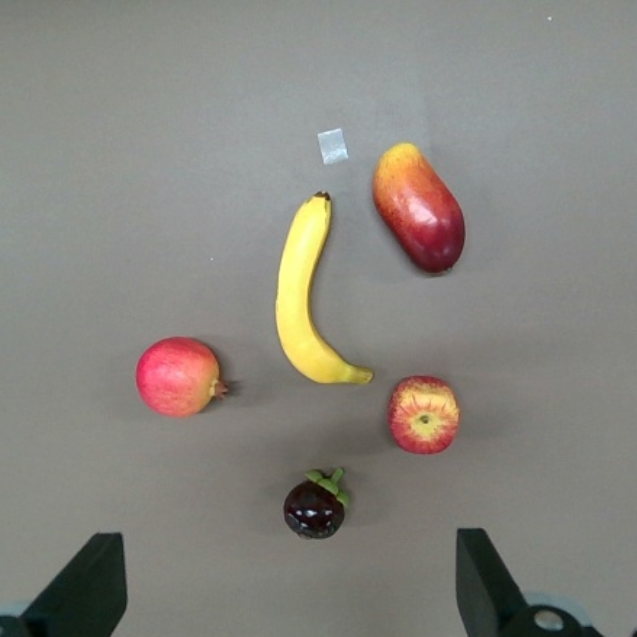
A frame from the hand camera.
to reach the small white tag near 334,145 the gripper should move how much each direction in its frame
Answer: right by 1.4 centimeters, up by 20.6 centimeters and forward by 39.3 centimeters
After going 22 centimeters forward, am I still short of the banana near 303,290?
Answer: yes
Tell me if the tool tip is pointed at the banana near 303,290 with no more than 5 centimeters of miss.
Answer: no
